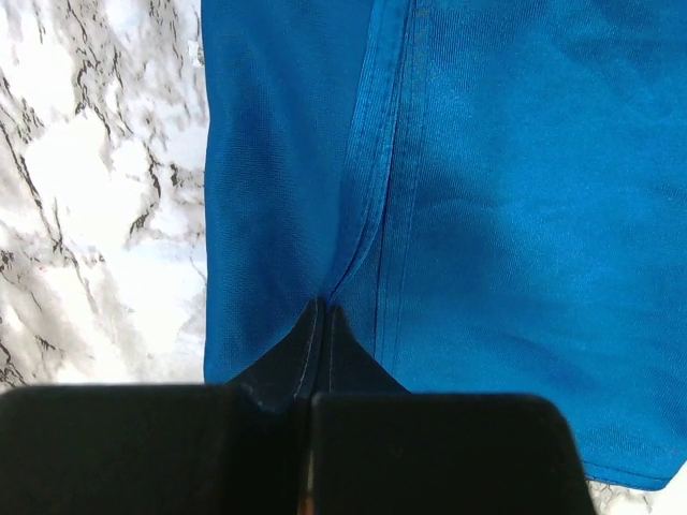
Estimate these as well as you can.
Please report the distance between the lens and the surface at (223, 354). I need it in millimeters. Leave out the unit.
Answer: 148
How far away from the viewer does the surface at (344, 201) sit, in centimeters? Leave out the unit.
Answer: 13.3
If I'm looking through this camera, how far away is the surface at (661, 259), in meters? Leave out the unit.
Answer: 0.143
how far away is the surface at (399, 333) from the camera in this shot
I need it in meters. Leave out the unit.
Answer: 0.154
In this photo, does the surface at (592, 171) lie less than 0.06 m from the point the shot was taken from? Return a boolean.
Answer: false
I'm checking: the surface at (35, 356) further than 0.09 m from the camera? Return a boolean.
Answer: true
